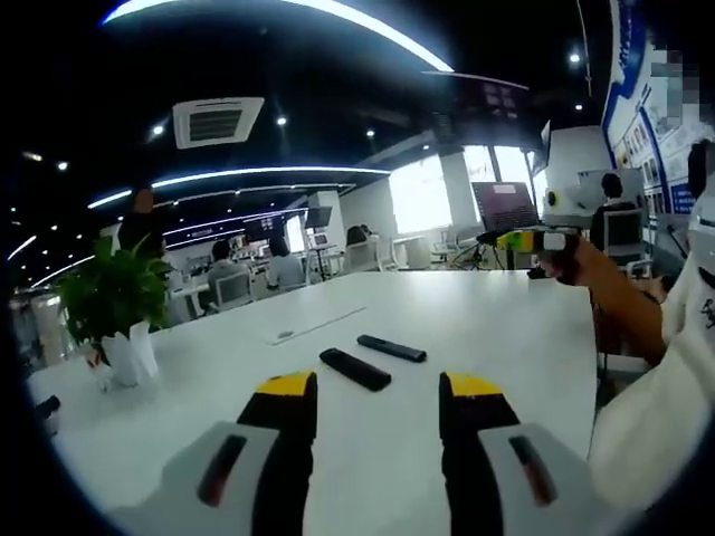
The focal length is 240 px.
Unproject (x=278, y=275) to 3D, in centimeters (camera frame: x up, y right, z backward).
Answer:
(-4.1, -108.3, -254.3)

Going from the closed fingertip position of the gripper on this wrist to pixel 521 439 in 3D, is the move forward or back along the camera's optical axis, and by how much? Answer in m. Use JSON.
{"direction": "back", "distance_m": 0.075}

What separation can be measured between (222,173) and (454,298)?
4.265 metres

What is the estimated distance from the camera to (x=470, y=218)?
14.901 feet

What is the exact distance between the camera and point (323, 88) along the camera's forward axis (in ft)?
7.340

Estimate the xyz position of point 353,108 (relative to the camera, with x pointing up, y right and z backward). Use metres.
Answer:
(2.414, -0.296, -2.881)

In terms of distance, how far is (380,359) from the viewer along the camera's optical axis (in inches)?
14.51

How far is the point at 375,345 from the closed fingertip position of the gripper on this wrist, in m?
0.291

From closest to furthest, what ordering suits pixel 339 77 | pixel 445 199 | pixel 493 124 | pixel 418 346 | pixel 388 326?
pixel 418 346, pixel 388 326, pixel 493 124, pixel 339 77, pixel 445 199

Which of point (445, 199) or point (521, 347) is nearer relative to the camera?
point (521, 347)

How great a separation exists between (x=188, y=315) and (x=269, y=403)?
132.03 inches

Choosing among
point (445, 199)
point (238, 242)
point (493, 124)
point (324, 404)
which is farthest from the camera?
point (238, 242)

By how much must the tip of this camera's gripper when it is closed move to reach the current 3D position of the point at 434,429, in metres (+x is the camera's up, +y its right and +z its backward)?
(-0.111, 0.064, -0.072)

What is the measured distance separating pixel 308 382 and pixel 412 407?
7.62 inches

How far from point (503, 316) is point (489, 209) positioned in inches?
24.10

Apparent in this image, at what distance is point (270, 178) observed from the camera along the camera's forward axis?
186.52 inches

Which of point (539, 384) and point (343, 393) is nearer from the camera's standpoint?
point (539, 384)

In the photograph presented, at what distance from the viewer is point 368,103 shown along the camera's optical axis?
9.152ft

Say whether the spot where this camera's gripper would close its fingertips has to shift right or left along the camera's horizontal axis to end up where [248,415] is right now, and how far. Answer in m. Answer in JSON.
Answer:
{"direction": "left", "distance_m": 0.044}

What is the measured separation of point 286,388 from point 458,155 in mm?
5431

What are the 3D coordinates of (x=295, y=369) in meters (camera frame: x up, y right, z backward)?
(-0.170, -0.136, -0.371)

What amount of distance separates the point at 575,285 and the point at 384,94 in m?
3.442

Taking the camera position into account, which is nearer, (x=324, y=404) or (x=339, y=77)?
(x=324, y=404)

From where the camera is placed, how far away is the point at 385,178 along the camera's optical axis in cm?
571.8

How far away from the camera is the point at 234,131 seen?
6.474 feet

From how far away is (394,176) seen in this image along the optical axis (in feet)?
18.448

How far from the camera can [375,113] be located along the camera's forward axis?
10.233 feet
